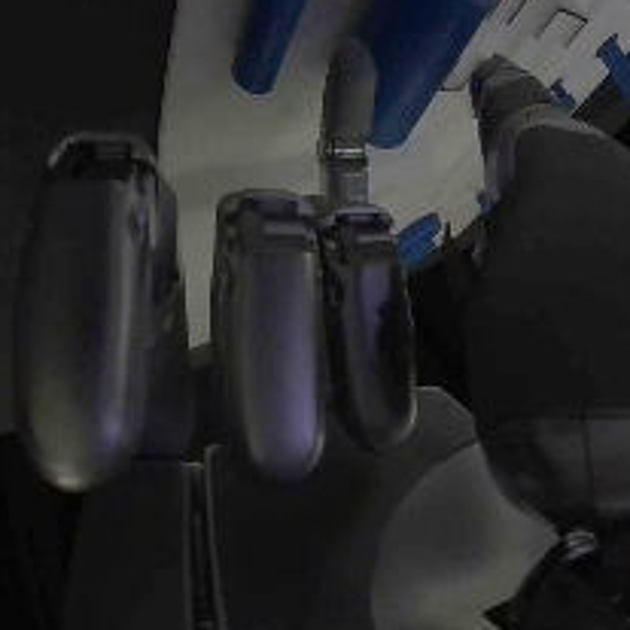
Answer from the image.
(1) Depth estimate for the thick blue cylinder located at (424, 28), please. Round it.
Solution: 4 inches.
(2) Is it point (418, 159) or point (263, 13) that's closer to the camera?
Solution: Point (263, 13).
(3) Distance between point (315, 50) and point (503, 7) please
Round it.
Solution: 3 inches.
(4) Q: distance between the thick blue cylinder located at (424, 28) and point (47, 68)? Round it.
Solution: 4 inches.
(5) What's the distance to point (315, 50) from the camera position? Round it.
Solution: 5 inches.
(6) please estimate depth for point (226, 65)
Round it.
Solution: 5 inches.
